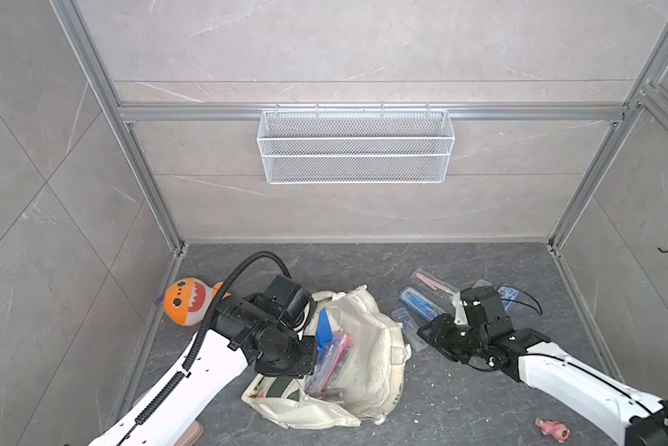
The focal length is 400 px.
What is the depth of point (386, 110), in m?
0.908
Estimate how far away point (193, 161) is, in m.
1.053
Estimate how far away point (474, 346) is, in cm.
72.1
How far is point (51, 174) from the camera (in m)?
0.752
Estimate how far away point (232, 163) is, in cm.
105.5
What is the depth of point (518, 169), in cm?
108.4
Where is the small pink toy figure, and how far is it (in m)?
(554, 429), 0.842 m
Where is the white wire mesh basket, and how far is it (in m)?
(343, 156), 1.007 m
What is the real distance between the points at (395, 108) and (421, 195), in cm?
28.5
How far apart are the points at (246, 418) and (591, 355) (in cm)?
84.7
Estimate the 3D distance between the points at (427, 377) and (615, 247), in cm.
59.0
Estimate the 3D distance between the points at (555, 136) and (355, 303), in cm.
67.2
